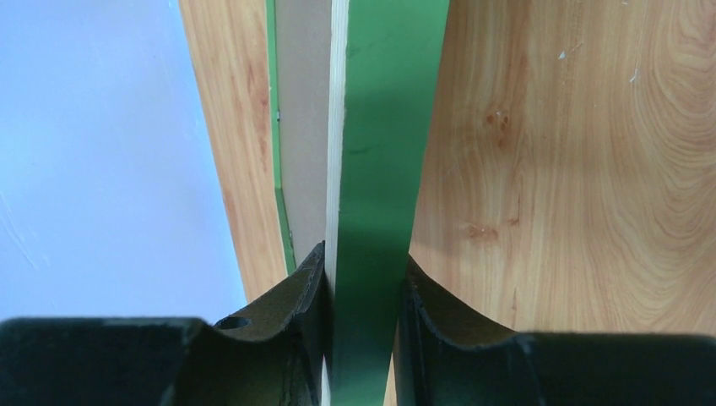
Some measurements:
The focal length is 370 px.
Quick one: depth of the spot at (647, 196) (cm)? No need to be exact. 21 cm
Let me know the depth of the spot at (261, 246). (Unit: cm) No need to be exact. 54 cm
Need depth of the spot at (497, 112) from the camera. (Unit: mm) 254 mm
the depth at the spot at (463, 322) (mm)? 73 mm
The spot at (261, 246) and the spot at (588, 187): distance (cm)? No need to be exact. 44 cm
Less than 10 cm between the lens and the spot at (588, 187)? no
